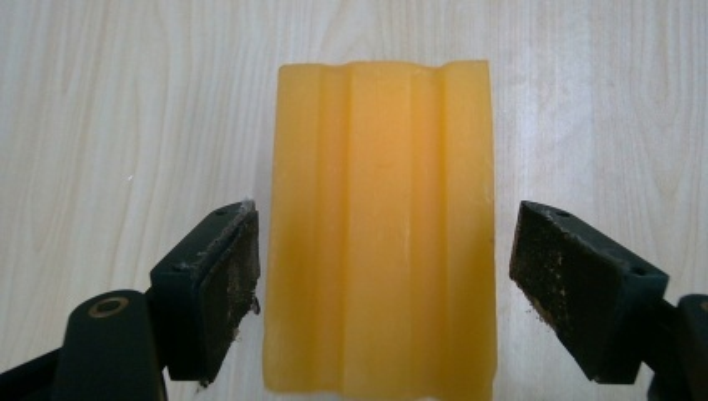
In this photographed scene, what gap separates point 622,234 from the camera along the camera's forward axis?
0.19 metres

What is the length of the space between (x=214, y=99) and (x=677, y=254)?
268 millimetres

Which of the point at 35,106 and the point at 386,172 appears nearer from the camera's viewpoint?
the point at 386,172

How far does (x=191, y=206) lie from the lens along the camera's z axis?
212 mm

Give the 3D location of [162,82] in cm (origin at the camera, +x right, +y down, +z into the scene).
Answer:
(-12.0, -7.4, 22.5)

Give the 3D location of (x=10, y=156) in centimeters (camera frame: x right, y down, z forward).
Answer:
(-21.7, -2.8, 22.7)

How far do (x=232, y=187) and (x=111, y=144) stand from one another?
0.278 feet

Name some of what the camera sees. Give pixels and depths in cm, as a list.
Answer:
- block (384, 226): 11.2 cm

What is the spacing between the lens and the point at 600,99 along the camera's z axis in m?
0.20

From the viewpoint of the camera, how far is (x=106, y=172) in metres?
0.22

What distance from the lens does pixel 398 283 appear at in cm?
11.0

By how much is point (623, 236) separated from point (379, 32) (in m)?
0.17

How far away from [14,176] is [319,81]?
22.7 centimetres

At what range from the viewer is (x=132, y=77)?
0.746 feet

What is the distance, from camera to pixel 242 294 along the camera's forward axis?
0.280 ft

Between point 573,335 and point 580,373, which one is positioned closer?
point 573,335

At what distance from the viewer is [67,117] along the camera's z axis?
0.23 metres

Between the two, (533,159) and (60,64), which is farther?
(60,64)
